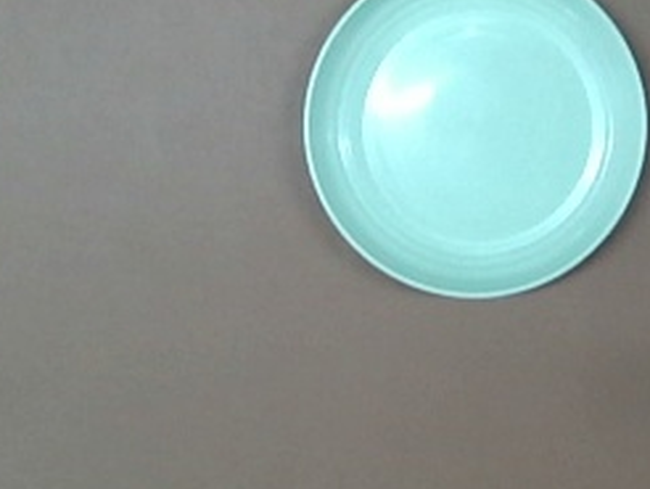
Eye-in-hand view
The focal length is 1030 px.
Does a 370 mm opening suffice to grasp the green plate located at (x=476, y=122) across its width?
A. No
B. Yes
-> B
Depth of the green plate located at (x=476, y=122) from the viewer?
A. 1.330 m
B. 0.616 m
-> B
